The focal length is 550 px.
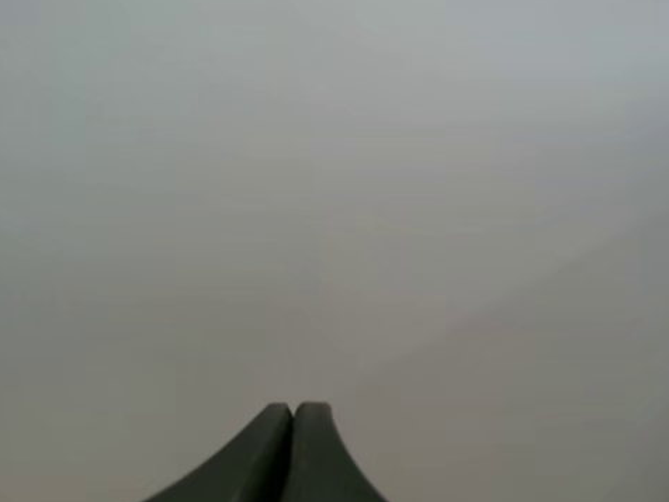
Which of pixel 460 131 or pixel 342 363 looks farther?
pixel 342 363

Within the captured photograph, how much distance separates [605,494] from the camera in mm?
527

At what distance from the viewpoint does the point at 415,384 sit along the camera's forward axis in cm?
52.8

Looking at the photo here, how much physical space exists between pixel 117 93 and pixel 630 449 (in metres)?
0.596

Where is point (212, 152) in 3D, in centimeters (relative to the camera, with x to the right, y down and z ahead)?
(-11.1, -9.0, 50.9)

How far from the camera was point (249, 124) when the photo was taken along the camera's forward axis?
50.0 cm

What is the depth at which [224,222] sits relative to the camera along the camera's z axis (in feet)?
1.711

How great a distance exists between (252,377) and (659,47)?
0.472 metres

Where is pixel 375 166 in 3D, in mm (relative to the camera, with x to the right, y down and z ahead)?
(37, -75, 492)

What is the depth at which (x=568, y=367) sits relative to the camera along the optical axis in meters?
0.506

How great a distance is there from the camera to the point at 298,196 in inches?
19.95

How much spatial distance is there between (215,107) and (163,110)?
0.160ft

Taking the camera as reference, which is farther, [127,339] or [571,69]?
[127,339]

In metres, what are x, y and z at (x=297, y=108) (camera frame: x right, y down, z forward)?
(-0.033, -0.125, 0.491)

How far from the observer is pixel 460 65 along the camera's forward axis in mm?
465

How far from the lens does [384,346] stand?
1.722 feet

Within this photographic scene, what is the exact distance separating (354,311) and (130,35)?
0.320 meters

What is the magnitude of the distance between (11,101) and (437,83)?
1.288 ft

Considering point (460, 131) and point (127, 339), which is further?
point (127, 339)

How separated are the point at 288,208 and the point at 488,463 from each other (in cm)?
32.3

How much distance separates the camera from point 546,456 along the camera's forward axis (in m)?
0.526
